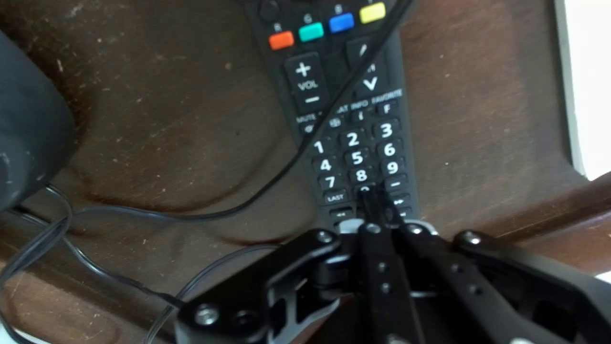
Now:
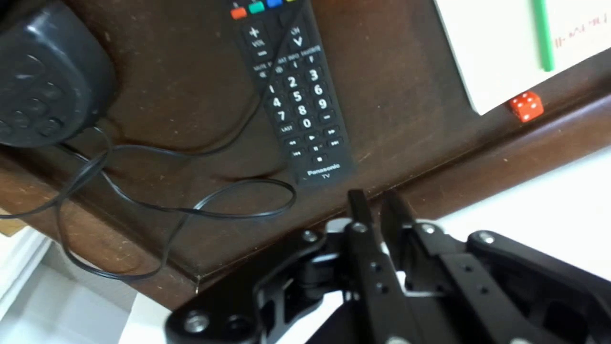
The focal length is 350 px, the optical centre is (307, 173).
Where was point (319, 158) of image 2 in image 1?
hidden
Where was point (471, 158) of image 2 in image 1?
[557, 227]
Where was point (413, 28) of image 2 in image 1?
[517, 64]
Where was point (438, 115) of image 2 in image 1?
[525, 175]
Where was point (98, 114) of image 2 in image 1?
[47, 176]
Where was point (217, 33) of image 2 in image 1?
[227, 63]
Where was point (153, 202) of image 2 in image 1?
[135, 267]
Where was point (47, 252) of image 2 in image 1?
hidden
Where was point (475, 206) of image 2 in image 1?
hidden
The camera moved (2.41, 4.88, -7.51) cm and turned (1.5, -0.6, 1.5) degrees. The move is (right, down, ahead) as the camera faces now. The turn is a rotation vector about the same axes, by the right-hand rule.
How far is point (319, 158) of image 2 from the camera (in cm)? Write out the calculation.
Same point in image 1: hidden, so can't triangulate
Estimated depth: about 26.1 cm
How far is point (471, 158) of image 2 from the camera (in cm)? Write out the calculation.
Same point in image 1: (557, 227)
Lens distortion: small
With the camera's turn undone = (557, 227) rotated by (-1.5, 0.6, -1.5) degrees = (565, 230)
Shift in x = 565 - 471 = 94 px
Pixels from centre = 565 - 307 = 258 px
Depth = (focal length * move right - pixels from centre * move ahead) / shift = (350 * 2.41 - 258 * (-7.51)) / 94 = (843.5 - (-1937.58)) / 94 = 2781.08 / 94 = 29.6 cm
